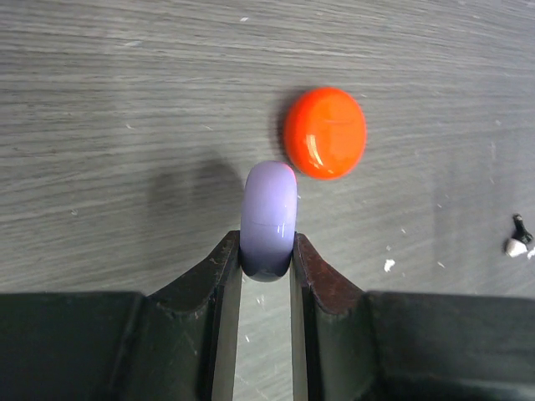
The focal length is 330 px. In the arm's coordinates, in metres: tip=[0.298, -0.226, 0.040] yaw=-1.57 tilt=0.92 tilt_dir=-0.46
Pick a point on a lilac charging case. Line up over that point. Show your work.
Lilac charging case: pixel (270, 198)
Spot straight below the gripper: (237, 230)
Gap right in the picture ≈ -0.013 m, after correcting for the viewing angle (in raw pixels, the point is right of the landing spot)
Gap up in the picture ≈ 0.022 m
Picture right, in the arm's axes = (cos(yaw), sin(yaw)) = (cos(-1.57), sin(-1.57)) = (0.001, -1.000)
Picture up, in the arm's axes = (-sin(yaw), cos(yaw)) = (1.000, 0.001)
Move = gap right × picture right + gap up × picture up = -0.013 × (0.001, -1.000) + 0.022 × (1.000, 0.001) = (0.022, 0.013) m
Target = tip + move = (0.298, -0.226) + (0.022, 0.013) = (0.320, -0.213) m
Distance to move = √(0.022² + 0.013²) = 0.026 m
Lined up to begin with (within 0.02 m)? 0.026 ≥ 0.02, so no
